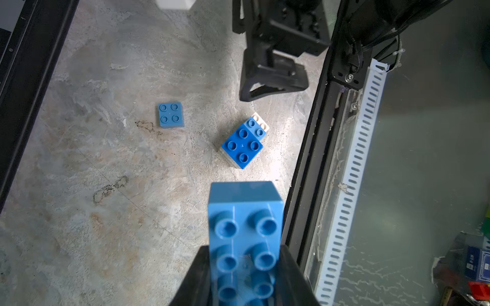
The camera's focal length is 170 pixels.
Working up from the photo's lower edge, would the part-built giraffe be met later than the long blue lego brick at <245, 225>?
yes
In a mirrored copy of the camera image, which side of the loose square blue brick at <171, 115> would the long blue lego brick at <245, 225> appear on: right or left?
left
